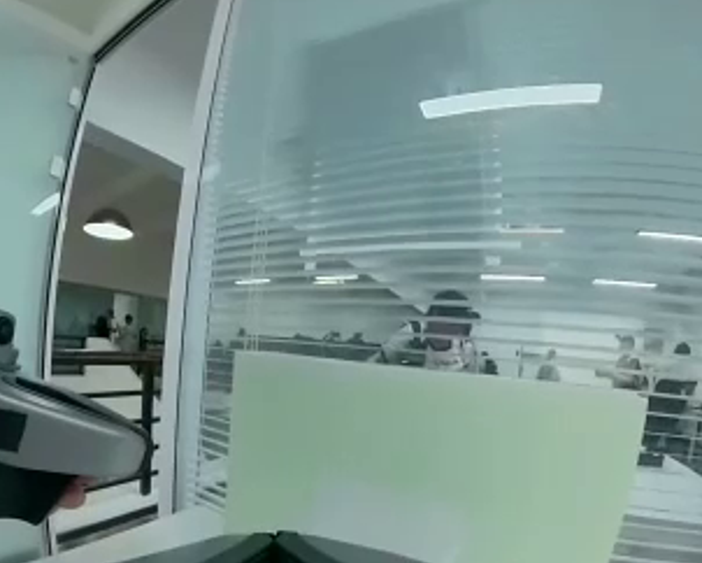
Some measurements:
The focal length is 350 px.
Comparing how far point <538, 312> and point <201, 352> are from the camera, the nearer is point <538, 312>.
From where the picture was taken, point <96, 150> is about 146.4 centimeters away.
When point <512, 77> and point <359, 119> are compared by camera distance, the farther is point <359, 119>.
